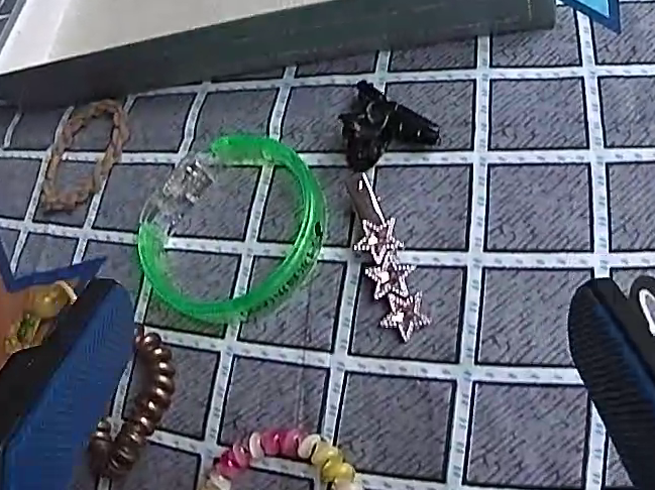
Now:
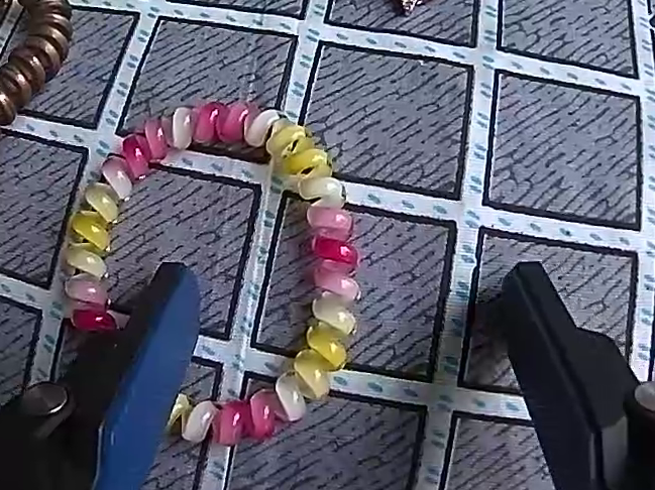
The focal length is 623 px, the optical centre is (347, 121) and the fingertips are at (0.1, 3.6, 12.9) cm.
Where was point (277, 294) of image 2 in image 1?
out of view
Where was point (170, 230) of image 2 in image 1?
out of view
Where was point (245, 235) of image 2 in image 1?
out of view
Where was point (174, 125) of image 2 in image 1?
[251, 446]
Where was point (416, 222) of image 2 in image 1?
out of view
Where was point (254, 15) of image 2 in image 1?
[299, 351]
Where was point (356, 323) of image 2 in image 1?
out of view
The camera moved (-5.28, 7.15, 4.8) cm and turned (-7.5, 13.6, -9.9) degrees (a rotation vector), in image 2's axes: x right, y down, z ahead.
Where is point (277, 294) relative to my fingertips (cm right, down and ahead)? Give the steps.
In image 1: out of view, so can't triangulate
Depth ≈ 12.4 cm
Right of the camera ≈ -1.4 cm
Down from the camera ≈ 3.6 cm
Offset = (right, down, depth) - fingertips = (-1.4, 3.6, 12.4) - (0.1, 3.6, 12.9) = (-1.5, 0.0, -0.5) cm
Between the fingers? yes
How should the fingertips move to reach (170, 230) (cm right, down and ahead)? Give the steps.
In image 1: out of view, so can't triangulate
Depth ≈ 12.9 cm
Right of the camera = (x - centre x) × depth / focal length = (170 - 347) × 12.9 / 623 = -3.7 cm
Down from the camera = (y - centre y) × depth / focal length = (230 - 121) × 12.9 / 623 = 2.3 cm
Offset = (right, down, depth) - fingertips = (-3.7, 2.3, 12.9) - (0.1, 3.6, 12.9) = (-3.8, -1.3, 0.0) cm
Between the fingers? maybe
